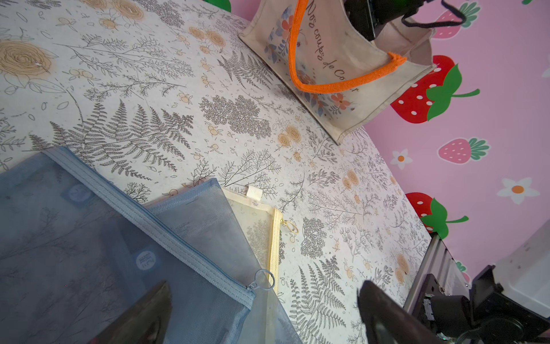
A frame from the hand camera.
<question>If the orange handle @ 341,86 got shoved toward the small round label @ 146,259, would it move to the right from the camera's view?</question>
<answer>no</answer>
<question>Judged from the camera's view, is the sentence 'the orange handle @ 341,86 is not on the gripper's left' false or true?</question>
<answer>true</answer>
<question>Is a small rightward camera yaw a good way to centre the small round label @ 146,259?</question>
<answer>no</answer>
